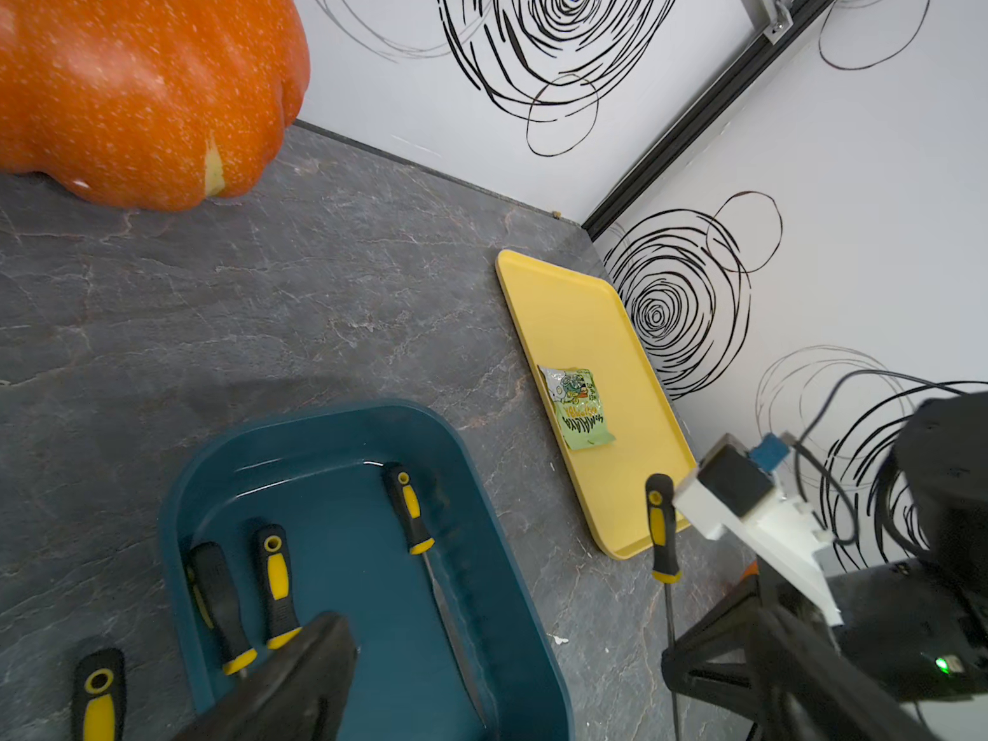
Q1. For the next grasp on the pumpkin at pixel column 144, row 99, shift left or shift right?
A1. left

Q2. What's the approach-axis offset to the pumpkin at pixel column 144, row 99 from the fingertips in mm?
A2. 196

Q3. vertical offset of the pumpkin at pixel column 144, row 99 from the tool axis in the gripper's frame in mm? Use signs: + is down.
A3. -113

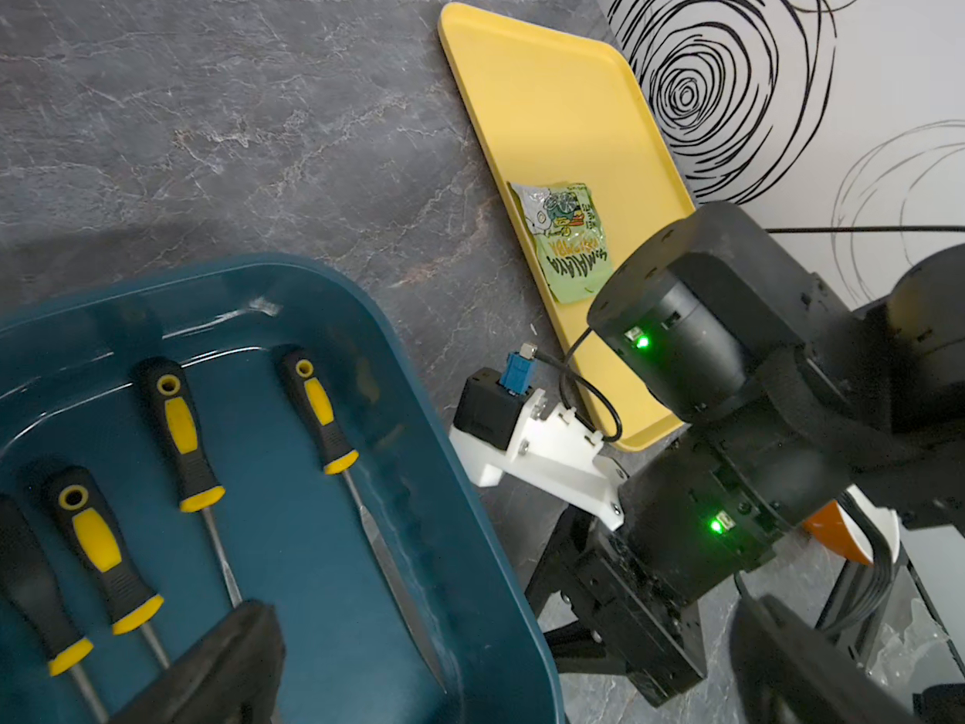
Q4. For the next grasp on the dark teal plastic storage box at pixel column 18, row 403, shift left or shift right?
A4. left

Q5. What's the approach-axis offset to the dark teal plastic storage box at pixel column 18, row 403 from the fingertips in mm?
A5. 97

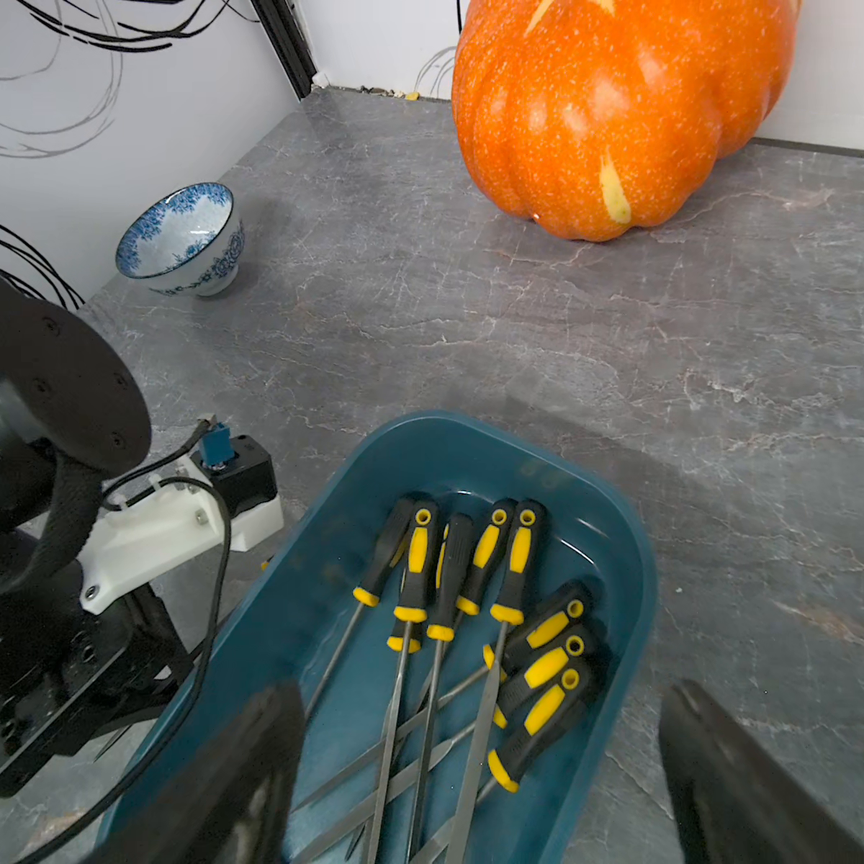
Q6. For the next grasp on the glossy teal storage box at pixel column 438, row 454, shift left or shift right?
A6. left

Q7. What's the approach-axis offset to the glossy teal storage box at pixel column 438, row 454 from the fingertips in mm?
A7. 185

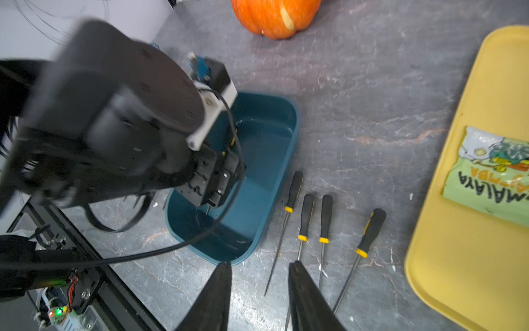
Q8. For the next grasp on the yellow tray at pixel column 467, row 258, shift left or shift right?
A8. right

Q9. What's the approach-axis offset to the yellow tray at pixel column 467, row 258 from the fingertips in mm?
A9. 82

